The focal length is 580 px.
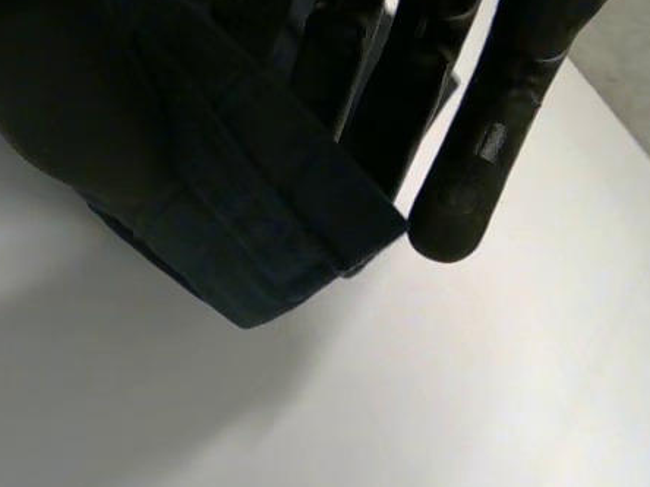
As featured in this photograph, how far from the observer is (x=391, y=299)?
31.3 centimetres

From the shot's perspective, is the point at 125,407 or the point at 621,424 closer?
the point at 125,407

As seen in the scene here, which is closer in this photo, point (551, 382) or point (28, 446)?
point (28, 446)

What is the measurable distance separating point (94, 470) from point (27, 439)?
0.026m

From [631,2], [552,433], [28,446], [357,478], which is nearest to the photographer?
[28,446]

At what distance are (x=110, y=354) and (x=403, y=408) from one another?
0.149m

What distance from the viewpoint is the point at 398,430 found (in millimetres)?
287

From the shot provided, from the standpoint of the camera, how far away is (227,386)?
9.56 inches

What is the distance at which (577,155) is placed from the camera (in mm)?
515

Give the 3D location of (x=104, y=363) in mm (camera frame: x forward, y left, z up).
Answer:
(216, 85, -47)

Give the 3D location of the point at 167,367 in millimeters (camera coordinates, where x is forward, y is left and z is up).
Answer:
(230, 64, -51)

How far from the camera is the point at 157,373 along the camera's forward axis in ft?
0.744

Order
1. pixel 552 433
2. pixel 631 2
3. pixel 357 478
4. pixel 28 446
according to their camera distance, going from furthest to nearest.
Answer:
pixel 631 2, pixel 552 433, pixel 357 478, pixel 28 446

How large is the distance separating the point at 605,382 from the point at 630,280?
111 millimetres

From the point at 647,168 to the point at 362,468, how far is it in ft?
1.565

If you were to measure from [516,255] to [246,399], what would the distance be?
228 millimetres

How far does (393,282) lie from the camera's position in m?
0.319

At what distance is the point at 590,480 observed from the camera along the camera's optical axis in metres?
0.358

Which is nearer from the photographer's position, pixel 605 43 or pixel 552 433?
pixel 552 433

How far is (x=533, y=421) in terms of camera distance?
1.138 ft

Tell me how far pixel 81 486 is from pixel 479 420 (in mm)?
211

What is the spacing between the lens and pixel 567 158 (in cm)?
50.1

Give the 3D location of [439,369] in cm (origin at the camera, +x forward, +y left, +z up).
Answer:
(31.8, -6.1, -6.8)
